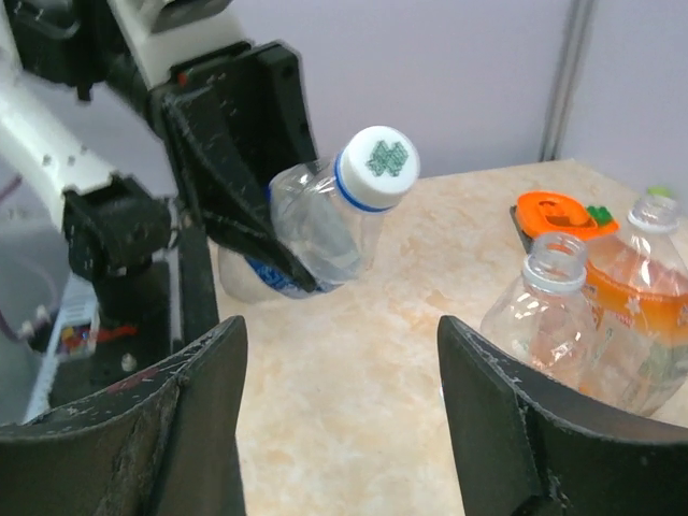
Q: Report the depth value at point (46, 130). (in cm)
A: I'd estimate 43.6 centimeters.
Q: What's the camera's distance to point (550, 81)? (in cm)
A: Close to 87.5 centimeters.
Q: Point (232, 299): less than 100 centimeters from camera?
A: Yep
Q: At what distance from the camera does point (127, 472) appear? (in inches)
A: Point (127, 472) sits about 2.6 inches away.
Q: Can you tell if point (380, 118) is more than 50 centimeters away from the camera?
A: Yep
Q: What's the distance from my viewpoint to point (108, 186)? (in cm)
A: Somewhere near 43.3 centimeters.
